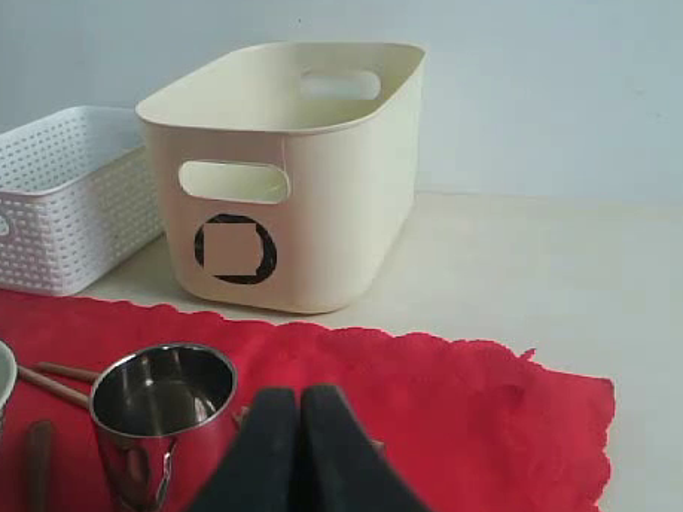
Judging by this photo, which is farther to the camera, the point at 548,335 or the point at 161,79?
the point at 161,79

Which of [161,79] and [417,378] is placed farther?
[161,79]

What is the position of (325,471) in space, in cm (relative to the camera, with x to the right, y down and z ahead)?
(-0.2, 2.6, 9.0)

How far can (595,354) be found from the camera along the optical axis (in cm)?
49.3

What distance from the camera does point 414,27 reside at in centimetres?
67.1

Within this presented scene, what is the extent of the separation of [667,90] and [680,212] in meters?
0.109

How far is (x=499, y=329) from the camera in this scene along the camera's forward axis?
1.706 feet

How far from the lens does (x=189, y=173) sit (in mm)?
538

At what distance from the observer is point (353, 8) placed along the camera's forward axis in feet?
2.223

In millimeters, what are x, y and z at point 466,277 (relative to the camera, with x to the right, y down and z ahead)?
(98, 17, 588)

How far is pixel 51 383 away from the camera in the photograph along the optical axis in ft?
1.526

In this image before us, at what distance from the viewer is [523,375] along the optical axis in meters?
0.454

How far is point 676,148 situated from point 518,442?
15.06 inches

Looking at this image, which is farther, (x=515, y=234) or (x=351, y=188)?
(x=515, y=234)

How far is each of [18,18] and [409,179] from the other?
466mm

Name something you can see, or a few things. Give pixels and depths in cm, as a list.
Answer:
- steel cup [161,423]: 37.7 cm

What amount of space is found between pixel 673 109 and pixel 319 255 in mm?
353

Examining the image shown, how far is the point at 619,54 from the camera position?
0.643 m
